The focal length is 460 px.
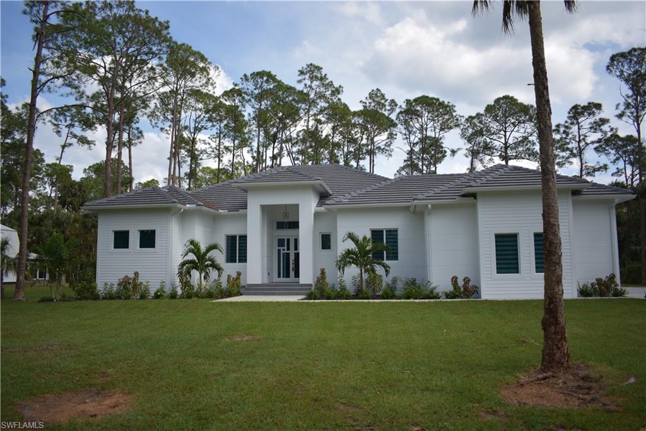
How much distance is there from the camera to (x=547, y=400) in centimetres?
576

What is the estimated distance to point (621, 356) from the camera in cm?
757

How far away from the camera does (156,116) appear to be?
33562 millimetres

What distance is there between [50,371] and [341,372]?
4.52 metres

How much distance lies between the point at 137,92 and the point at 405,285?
22799 millimetres

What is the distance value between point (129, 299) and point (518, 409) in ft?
56.8

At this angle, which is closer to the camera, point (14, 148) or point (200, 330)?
point (200, 330)

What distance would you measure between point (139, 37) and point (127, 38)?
0.72 m

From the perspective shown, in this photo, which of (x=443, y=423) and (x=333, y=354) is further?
(x=333, y=354)

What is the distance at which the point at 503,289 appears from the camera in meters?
16.4

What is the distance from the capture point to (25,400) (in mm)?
5883

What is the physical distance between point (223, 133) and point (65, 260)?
21599mm

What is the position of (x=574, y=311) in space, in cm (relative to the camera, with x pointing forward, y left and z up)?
(1259, -685, -262)

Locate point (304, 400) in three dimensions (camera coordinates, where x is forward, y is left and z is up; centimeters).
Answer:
(573, 23, -229)

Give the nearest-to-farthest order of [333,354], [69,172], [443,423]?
[443,423] → [333,354] → [69,172]

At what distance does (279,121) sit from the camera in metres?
36.5

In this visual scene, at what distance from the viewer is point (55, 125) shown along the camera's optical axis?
2995cm

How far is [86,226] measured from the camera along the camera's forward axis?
109 ft

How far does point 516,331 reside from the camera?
33.0ft

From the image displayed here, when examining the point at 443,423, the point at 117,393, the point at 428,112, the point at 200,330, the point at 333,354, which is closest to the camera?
the point at 443,423

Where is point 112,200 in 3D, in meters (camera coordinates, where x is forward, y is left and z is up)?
(21.27, 9.68, 0.68)

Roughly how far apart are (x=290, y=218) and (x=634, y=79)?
25184mm

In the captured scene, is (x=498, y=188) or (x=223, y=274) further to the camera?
(x=223, y=274)
